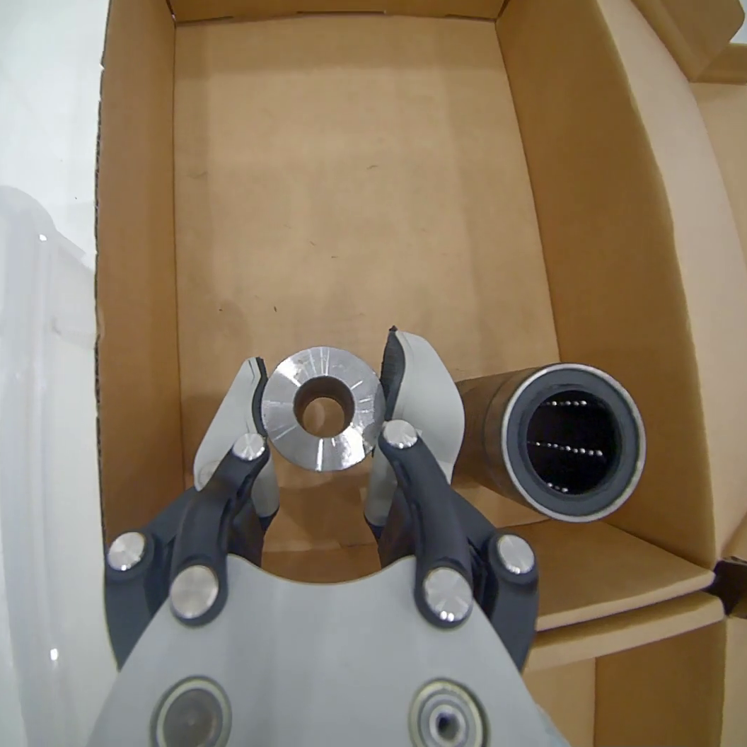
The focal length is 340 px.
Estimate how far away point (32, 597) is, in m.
0.072
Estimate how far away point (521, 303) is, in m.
0.183
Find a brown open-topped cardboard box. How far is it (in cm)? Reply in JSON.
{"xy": [557, 180], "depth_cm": 17.3}
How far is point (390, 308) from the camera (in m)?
0.180
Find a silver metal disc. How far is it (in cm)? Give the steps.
Position in the image: (339, 452)
Endpoints: (300, 465), (346, 350)
Size in pixels = sqrt((346 - 300)^2 + (465 - 350)^2) = 124 px
Real size: about 4.0 cm
Distance = focal length * real size / size in pixels = 340 * 4.0 / 124 = 11.0 cm
